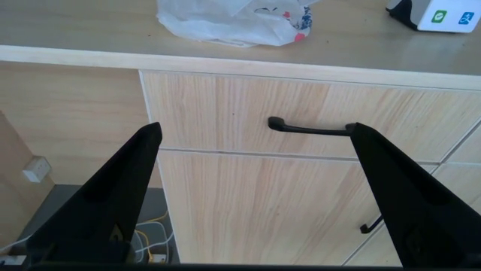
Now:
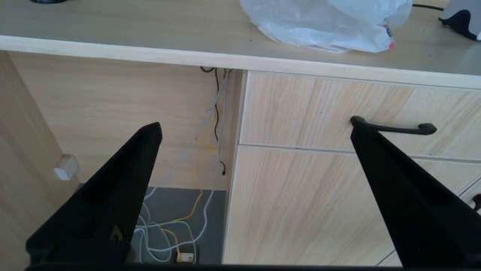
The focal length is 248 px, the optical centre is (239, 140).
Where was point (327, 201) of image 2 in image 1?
[270, 205]
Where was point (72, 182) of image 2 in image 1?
[44, 184]
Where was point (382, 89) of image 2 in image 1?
[293, 87]
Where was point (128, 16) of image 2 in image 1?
[28, 11]
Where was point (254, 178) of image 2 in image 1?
[184, 183]
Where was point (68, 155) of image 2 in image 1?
[38, 156]
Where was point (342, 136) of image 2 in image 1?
[264, 139]
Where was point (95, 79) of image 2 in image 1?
[53, 78]
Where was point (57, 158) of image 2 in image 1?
[26, 160]
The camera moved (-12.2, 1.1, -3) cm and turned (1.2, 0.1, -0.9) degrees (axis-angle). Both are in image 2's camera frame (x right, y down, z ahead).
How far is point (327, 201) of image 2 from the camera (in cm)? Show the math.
Match in image 1: (270, 205)
Lens distortion: small
With the camera's turn undone = (270, 205) rotated by (-1.2, -0.1, 0.9) degrees = (269, 211)
Parallax in x = 269 − 327 = -58 px
Pixels from centre = 269 − 239 = 30 px
Depth = (focal length × move right − pixels from centre × move ahead) / parallax = (248 × (-12.2) − 30 × (-3)) / (-58) = (-3025.6 − (-90)) / (-58) = -2935.6 / (-58) = 50.6 cm
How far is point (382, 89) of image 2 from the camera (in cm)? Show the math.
Match in image 1: (293, 87)
Lens distortion: small
With the camera's turn undone = (293, 87) rotated by (-1.2, -0.1, 0.9) degrees = (293, 93)
Parallax in x = 293 − 382 = -89 px
Pixels from centre = 293 − 239 = 54 px
Depth = (focal length × move right − pixels from centre × move ahead) / parallax = (248 × (-12.2) − 54 × (-3)) / (-89) = (-3025.6 − (-162)) / (-89) = -2863.6 / (-89) = 32.2 cm
